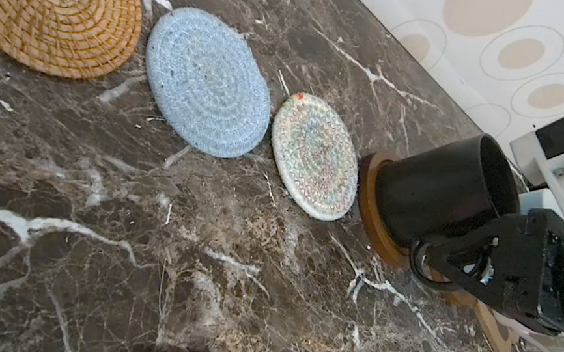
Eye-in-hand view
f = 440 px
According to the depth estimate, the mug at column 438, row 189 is 38.4 cm from the camera.
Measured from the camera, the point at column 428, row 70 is 68.9 cm away.
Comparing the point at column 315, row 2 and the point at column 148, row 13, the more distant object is the point at column 315, row 2.
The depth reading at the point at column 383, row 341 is 39.2 cm.
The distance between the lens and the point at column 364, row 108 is 47.1 cm.
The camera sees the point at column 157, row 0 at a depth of 29.4 cm.
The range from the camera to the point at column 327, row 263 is 36.2 cm.
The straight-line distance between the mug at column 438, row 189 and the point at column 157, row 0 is 26.6 cm.
